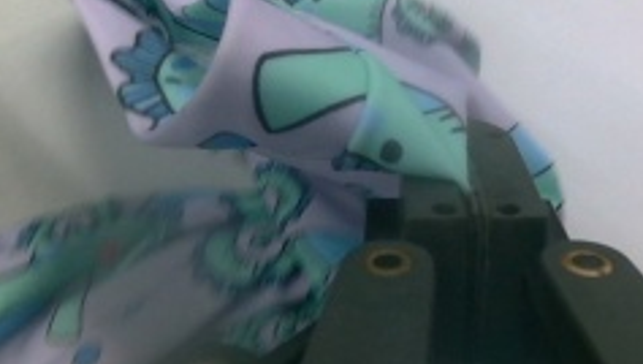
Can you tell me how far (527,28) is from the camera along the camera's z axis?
329 mm

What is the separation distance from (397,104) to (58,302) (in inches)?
5.27

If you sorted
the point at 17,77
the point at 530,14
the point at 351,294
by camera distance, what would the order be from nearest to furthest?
the point at 351,294
the point at 17,77
the point at 530,14

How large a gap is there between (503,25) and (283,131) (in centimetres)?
27.3

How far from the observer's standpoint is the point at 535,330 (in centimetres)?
7.3

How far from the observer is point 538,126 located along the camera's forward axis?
27.4 centimetres

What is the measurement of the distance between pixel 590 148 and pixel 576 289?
22.5 cm

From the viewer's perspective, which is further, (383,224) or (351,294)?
(383,224)

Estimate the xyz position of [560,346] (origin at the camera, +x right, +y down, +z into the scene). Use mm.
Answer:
(26, 18, 63)

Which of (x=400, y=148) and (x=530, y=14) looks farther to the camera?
(x=530, y=14)

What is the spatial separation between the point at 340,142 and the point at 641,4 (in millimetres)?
341

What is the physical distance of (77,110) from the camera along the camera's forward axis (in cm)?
28.1

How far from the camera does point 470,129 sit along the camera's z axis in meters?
0.105

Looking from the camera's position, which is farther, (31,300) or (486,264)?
(31,300)

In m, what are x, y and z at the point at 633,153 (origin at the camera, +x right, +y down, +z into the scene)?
(0.147, -0.013, 0.261)

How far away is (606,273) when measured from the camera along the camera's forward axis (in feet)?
0.215

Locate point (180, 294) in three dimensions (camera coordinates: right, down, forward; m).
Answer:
(-0.040, 0.032, 0.182)

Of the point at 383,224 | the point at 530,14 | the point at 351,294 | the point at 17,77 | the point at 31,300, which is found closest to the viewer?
the point at 351,294

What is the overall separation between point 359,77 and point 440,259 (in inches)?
1.27

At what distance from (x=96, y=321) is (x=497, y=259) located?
0.451ft

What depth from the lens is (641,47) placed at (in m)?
0.317

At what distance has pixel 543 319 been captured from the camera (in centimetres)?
6.7

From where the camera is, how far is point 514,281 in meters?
0.077
